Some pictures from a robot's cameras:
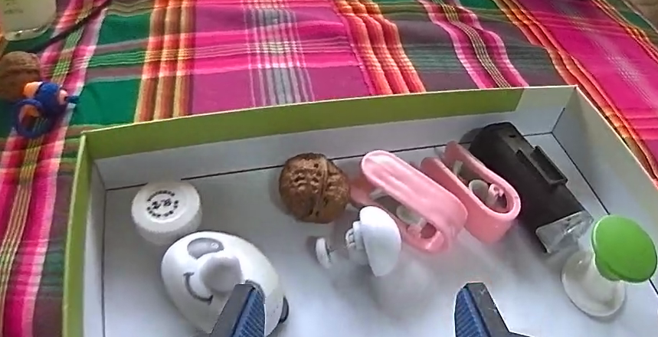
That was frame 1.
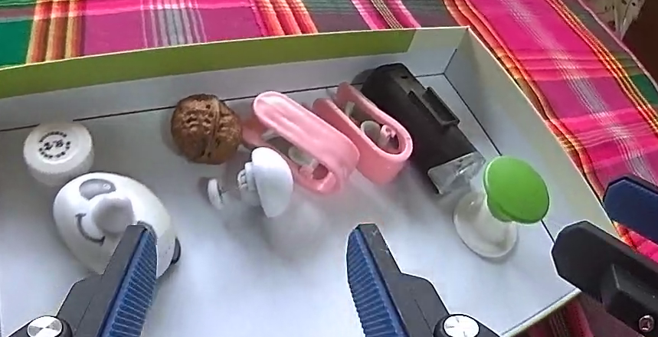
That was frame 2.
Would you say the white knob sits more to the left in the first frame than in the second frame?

no

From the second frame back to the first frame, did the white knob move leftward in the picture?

no

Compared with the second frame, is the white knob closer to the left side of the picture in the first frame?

no

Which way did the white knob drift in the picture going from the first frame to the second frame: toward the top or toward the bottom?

toward the top

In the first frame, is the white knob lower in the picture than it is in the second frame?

yes

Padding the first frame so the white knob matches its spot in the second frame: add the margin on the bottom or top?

bottom

